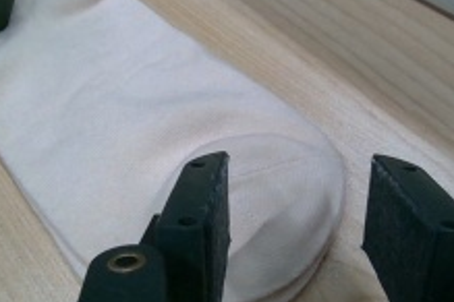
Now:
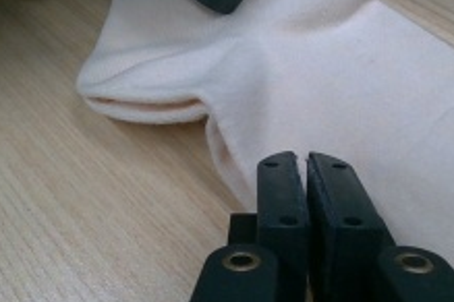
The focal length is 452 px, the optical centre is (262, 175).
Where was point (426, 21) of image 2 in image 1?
out of view
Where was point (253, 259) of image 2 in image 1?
on the gripper
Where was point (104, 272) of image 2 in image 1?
out of view
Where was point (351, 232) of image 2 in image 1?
on the gripper
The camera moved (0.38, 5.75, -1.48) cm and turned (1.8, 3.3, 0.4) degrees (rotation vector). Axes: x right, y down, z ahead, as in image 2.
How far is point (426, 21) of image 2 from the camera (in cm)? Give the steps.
Match in image 1: out of view, so can't triangulate
Depth by eye ≈ 14.4 cm
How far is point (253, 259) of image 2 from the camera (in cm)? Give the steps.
Match in image 1: it moves with the camera, so can't triangulate
Depth by eye ≈ 6.8 cm
